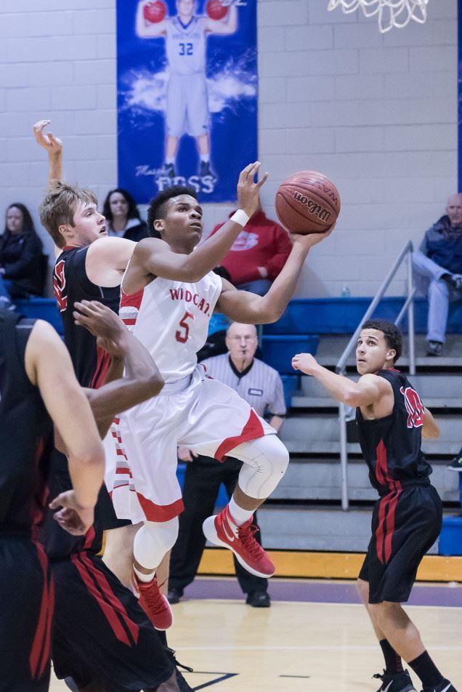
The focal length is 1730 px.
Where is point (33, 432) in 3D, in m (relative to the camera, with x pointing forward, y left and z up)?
(4.14, 0.47, -0.21)

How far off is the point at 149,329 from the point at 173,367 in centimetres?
19

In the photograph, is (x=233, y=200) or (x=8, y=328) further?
(x=233, y=200)

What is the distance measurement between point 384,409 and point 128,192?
962 centimetres

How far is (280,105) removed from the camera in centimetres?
1728

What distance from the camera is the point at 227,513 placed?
7363 millimetres

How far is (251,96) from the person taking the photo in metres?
17.3

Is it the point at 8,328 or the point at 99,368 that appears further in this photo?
the point at 99,368

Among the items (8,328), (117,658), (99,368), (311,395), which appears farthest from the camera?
(311,395)

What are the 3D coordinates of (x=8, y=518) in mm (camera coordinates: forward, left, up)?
(4161, 534, -414)

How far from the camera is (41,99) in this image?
18153 mm

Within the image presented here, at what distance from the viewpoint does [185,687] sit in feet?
25.6

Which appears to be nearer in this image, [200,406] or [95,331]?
[95,331]

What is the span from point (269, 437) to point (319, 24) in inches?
417

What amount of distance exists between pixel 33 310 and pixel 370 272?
10.9ft

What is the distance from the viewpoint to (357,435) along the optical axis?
1473cm

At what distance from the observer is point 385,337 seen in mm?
8229

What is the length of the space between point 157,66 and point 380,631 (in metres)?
10.4

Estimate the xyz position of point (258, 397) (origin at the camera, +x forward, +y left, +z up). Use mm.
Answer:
(12966, -204, -383)

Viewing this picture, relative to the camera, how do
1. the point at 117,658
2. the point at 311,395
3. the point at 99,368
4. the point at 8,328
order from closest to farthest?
the point at 8,328
the point at 117,658
the point at 99,368
the point at 311,395

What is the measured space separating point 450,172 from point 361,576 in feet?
29.8

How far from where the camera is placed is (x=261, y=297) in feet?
23.0

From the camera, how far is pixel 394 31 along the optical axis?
16873 millimetres
